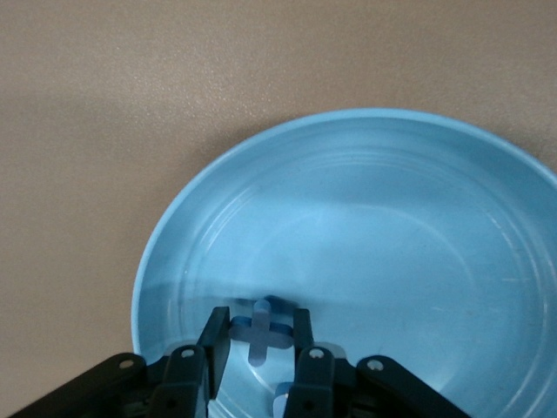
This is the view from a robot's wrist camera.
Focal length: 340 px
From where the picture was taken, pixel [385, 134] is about 0.129 metres away.
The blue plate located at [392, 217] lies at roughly 0.148 metres from the camera.
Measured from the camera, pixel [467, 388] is 0.164 metres away.
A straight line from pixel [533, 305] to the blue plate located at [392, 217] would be 0.074 metres long.
